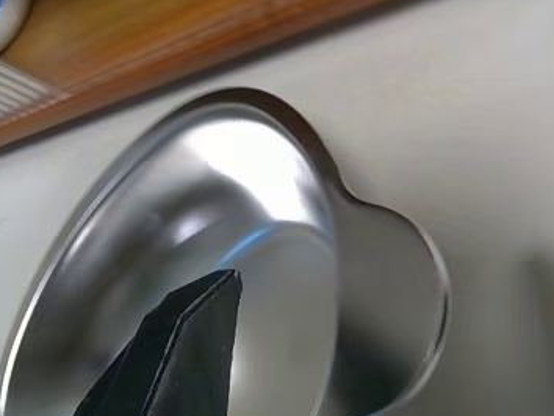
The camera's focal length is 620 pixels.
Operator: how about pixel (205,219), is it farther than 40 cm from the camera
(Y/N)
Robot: N
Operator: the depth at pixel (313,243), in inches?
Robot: 6.2 in
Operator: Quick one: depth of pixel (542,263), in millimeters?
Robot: 119 mm
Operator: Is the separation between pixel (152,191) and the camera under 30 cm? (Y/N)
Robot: Y
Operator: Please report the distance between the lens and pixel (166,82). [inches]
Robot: 8.7 in
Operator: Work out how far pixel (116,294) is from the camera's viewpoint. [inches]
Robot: 8.2 in
